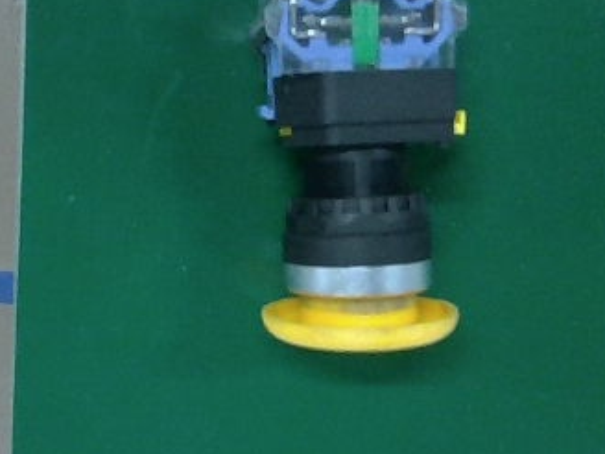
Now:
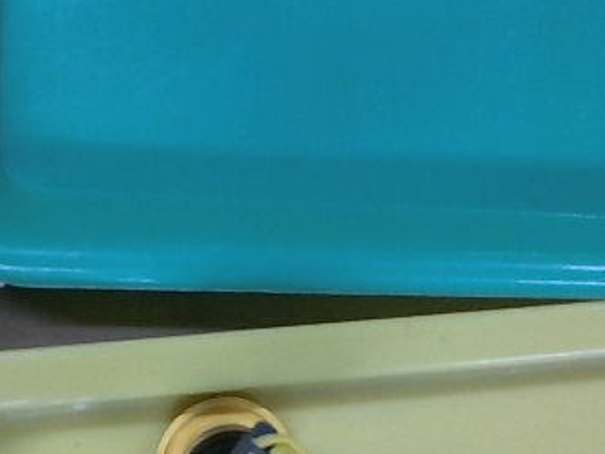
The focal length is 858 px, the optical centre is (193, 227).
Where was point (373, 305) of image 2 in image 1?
out of view
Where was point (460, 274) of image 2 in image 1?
out of view
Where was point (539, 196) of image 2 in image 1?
out of view
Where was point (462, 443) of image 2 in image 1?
out of view
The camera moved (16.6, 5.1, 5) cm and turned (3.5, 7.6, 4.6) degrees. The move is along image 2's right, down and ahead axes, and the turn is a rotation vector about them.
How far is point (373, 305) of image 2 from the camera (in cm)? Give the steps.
Match in image 1: out of view, so can't triangulate
Depth ≈ 23.2 cm
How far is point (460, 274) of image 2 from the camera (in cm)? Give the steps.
Match in image 1: out of view, so can't triangulate
Depth ≈ 22.0 cm
